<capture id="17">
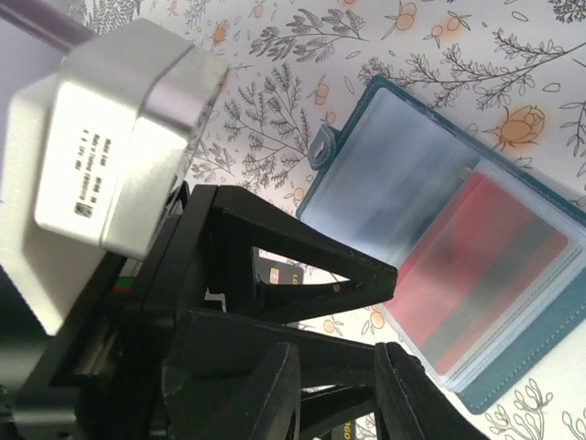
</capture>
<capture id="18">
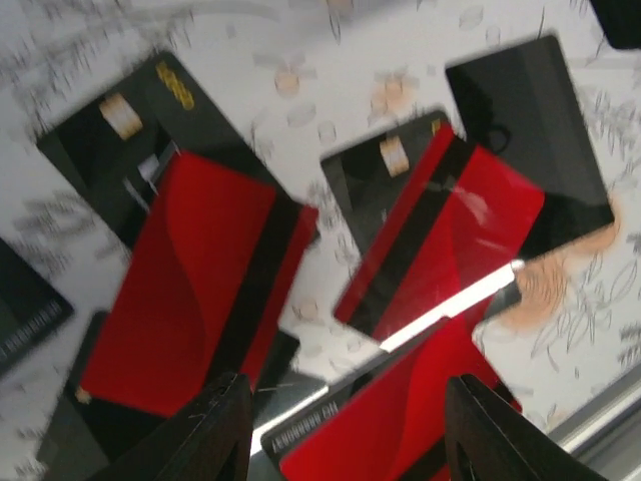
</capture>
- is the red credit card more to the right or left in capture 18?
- Left.
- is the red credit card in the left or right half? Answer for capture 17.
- Right.
